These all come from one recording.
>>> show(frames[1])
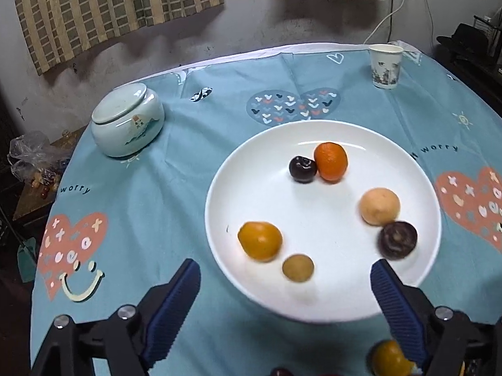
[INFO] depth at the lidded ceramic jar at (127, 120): 32 centimetres
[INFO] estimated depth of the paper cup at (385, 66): 41 centimetres
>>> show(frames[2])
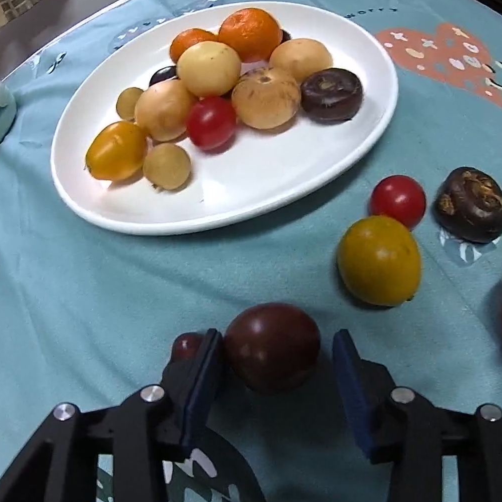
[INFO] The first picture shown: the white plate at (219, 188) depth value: 27 centimetres
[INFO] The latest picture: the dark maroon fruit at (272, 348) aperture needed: 4 centimetres
